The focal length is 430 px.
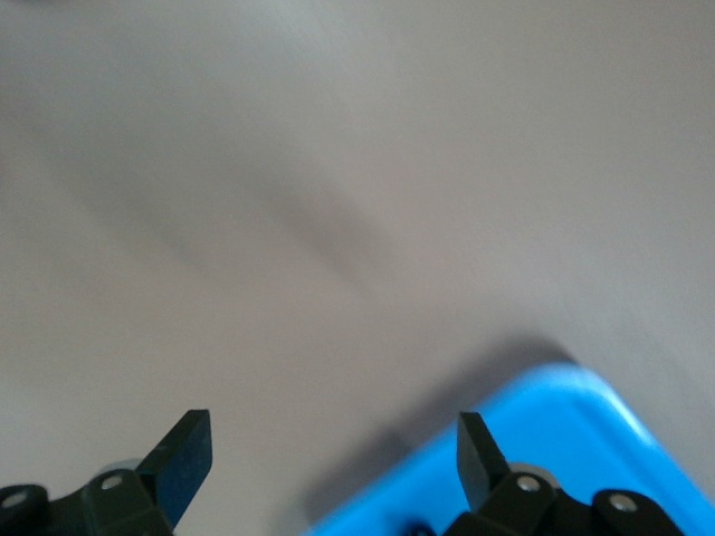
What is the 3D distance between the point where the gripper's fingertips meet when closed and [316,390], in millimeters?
136

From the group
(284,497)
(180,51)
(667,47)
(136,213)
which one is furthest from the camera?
(284,497)

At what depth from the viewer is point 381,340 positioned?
11.21 inches

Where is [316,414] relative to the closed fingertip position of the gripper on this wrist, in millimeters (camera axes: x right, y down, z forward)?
(-20, 37, 136)

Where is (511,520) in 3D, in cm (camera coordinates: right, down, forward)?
(3.1, 5.1, 8.9)

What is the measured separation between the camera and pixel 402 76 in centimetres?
25.4

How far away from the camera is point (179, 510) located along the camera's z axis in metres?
0.13

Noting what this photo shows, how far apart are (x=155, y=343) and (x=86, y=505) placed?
223 millimetres

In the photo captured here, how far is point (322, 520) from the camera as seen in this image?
31.6cm

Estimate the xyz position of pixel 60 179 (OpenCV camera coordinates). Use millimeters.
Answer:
(-204, -64, 291)

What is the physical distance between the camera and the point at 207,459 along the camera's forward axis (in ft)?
0.49

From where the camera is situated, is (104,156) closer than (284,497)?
Yes

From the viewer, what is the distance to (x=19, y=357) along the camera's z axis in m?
0.32

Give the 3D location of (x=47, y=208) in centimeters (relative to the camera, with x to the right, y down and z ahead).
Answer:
(-21.7, -4.5, 29.6)

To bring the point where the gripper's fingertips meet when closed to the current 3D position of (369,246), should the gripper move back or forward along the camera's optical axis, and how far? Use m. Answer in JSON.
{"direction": "forward", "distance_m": 0.110}

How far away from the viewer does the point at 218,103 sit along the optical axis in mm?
269

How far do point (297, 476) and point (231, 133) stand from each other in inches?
9.49

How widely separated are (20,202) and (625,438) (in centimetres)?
41.9

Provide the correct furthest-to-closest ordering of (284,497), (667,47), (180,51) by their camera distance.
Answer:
(284,497) > (180,51) > (667,47)

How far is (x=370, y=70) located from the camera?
255mm

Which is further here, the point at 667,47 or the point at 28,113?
the point at 28,113

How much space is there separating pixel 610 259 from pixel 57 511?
0.28 m

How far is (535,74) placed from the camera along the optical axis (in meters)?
0.24

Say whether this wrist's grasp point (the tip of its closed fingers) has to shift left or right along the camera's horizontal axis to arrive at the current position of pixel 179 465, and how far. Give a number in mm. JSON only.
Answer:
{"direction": "left", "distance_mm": 43}

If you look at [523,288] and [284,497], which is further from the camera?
[284,497]

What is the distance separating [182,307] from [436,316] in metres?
0.17

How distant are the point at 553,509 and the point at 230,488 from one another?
284 millimetres
